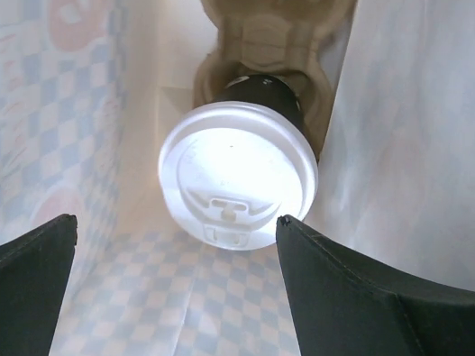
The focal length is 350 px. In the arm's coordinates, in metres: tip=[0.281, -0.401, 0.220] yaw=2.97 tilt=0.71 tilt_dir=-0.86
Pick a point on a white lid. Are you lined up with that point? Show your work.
White lid: pixel (237, 166)
Spot straight below the gripper: (237, 175)
Gap right in the picture ≈ 0.000 m
Gap up in the picture ≈ 0.005 m
Picture right, in the arm's axes = (cos(yaw), sin(yaw)) = (cos(2.97), sin(2.97)) = (-0.985, 0.171)
Picture up, in the arm's axes = (-sin(yaw), cos(yaw)) = (-0.171, -0.985)
Move = gap right · picture right + gap up · picture up = 0.000 · (-0.985, 0.171) + 0.005 · (-0.171, -0.985) = (-0.001, -0.005) m
Goal = tip + move = (0.281, -0.401) + (-0.001, -0.005) = (0.280, -0.406) m
Length of the move = √((-0.001)² + (-0.005)²) = 0.005 m
Lined up (within 0.02 m)? 0.005 < 0.02, so yes
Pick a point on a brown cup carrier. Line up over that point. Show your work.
Brown cup carrier: pixel (273, 13)
Spot straight below the gripper: (237, 175)
Gap right in the picture ≈ -0.036 m (measured parallel to the ground, though from here the point appears right of the landing spot)
Gap up in the picture ≈ 0.080 m
Picture right, in the arm's axes = (cos(yaw), sin(yaw)) = (cos(2.97), sin(2.97)) = (-0.985, 0.171)
Picture up, in the arm's axes = (-sin(yaw), cos(yaw)) = (-0.171, -0.985)
Move = gap right · picture right + gap up · picture up = -0.036 · (-0.985, 0.171) + 0.080 · (-0.171, -0.985) = (0.022, -0.085) m
Goal = tip + move = (0.281, -0.401) + (0.022, -0.085) = (0.303, -0.486) m
Length of the move = √(0.022² + (-0.085)²) = 0.088 m
Lined up to begin with (within 0.02 m)? 0.088 ≥ 0.02, so no
